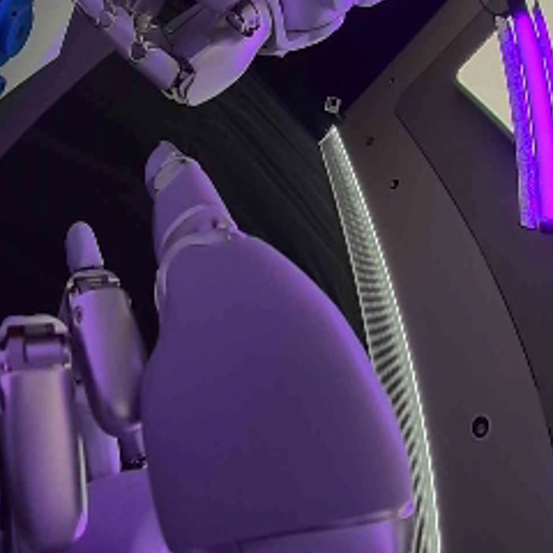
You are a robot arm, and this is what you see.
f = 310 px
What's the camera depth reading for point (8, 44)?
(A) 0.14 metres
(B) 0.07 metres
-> A
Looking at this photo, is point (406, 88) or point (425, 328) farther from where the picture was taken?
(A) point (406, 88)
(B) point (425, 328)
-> A
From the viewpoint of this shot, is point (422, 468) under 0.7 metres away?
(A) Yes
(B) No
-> B
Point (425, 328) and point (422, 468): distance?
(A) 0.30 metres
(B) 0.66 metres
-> B
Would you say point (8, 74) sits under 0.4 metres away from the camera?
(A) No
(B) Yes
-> B
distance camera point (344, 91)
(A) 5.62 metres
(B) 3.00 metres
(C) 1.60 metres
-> B
